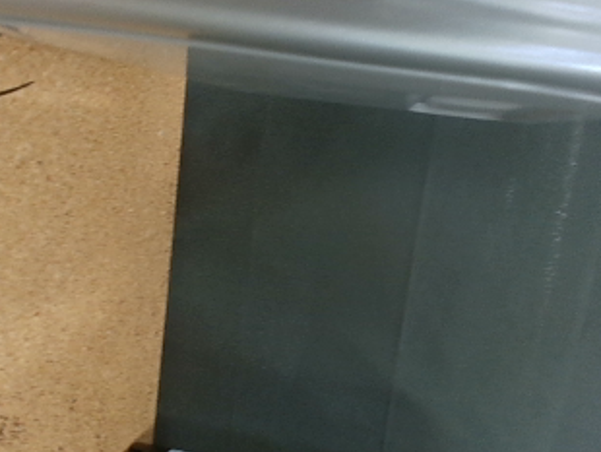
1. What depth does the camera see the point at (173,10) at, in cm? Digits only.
10.1
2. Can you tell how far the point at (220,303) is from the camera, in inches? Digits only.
19.2
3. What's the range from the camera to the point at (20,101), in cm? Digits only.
27.9
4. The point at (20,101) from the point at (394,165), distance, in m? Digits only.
0.258
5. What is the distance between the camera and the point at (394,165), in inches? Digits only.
17.4
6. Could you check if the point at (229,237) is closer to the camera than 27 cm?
no
